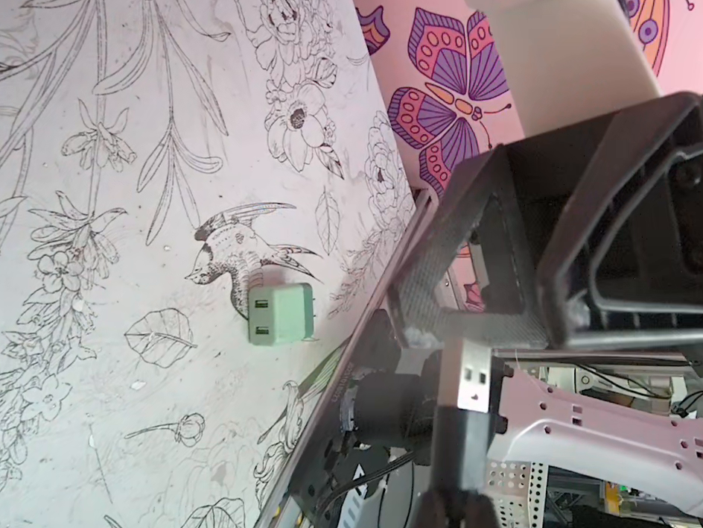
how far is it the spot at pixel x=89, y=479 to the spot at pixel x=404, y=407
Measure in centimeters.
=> 23.8 centimeters
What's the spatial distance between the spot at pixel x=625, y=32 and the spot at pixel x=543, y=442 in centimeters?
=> 33.3 centimeters
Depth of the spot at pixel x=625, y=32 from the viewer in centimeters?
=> 13.8 centimeters
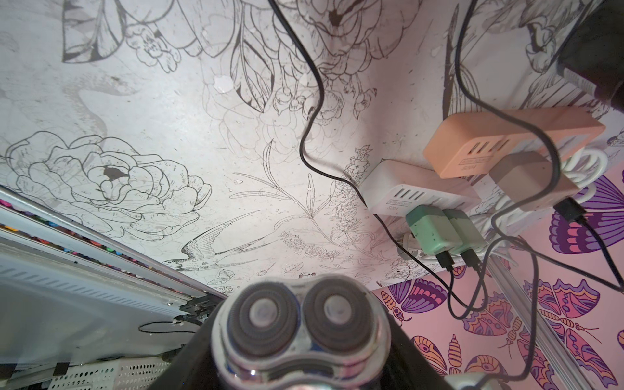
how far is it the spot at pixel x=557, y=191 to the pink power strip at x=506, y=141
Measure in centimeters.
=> 5.3 centimeters
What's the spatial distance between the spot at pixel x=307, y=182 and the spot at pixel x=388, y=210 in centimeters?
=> 9.5 centimeters
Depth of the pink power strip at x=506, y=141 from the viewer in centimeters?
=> 19.3 centimeters
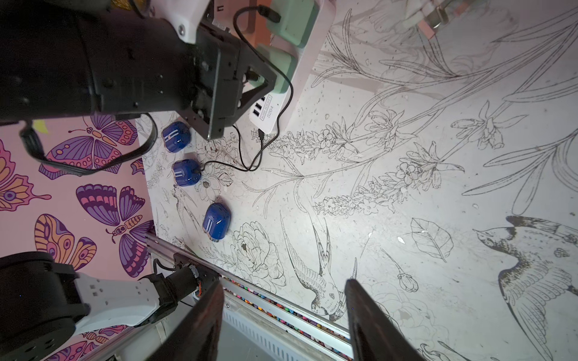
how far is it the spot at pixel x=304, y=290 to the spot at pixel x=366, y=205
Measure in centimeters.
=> 17.8 centimeters
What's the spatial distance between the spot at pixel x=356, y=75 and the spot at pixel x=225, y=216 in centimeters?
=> 31.9 centimeters
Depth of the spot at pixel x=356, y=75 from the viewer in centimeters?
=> 23.3 centimeters
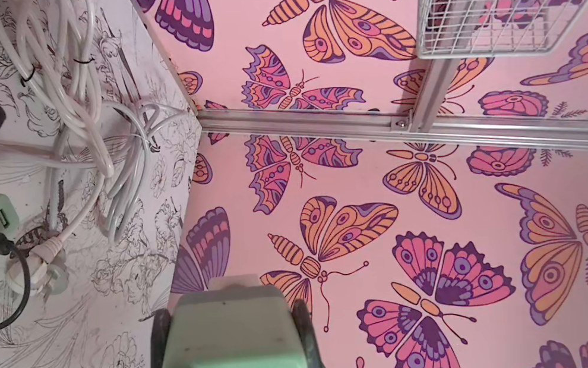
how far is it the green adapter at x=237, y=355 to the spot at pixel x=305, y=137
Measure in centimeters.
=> 71.7 centimeters
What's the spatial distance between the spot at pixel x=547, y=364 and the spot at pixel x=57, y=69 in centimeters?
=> 74.1 centimeters
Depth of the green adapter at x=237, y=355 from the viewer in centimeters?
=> 11.1 centimeters
